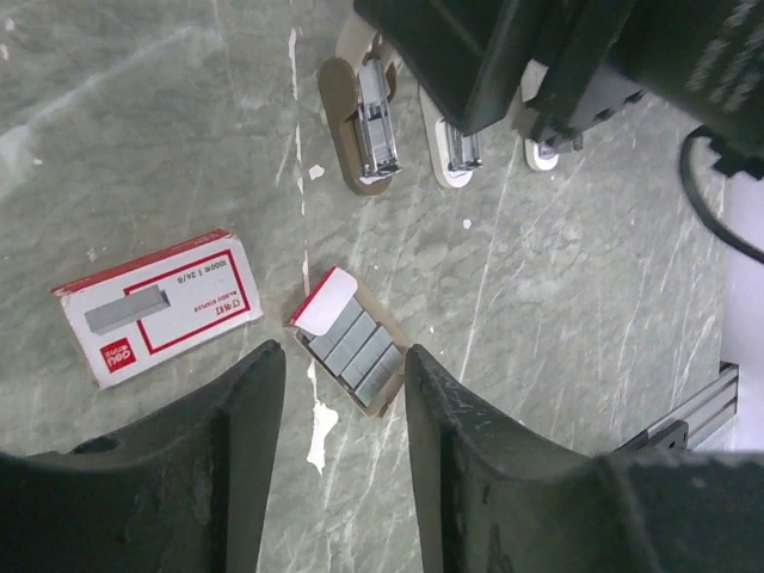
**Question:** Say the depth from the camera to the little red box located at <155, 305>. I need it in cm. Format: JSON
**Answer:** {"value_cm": 19.0}

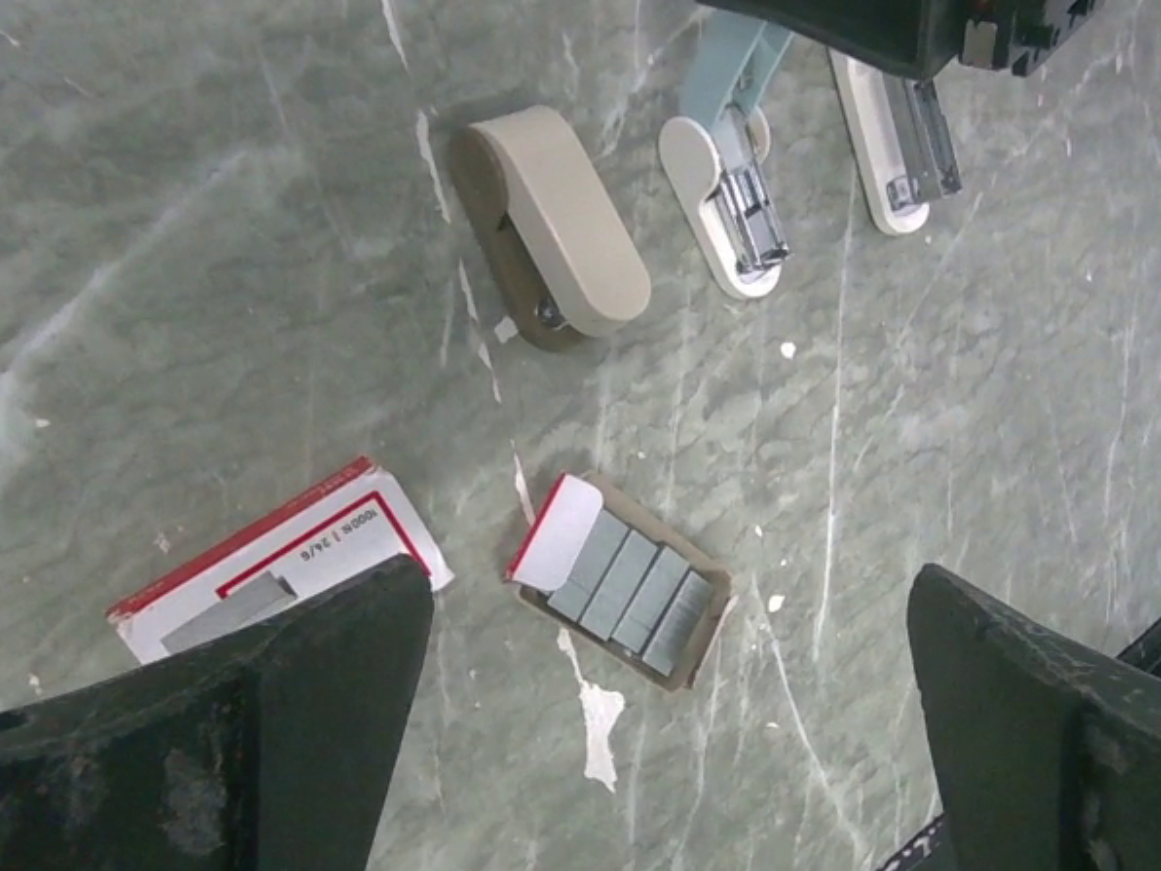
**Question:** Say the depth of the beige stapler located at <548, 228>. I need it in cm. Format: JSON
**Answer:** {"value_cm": 21.7}

